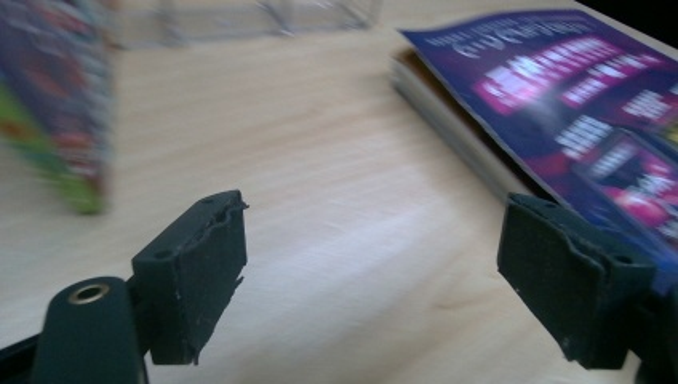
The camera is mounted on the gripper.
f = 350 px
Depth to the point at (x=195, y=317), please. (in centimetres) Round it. 7 cm
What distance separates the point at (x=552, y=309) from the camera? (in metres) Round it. 0.07 m
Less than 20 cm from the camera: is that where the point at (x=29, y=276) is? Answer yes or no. yes
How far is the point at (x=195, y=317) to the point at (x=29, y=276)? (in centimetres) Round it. 9 cm
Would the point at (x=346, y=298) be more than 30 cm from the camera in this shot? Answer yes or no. no
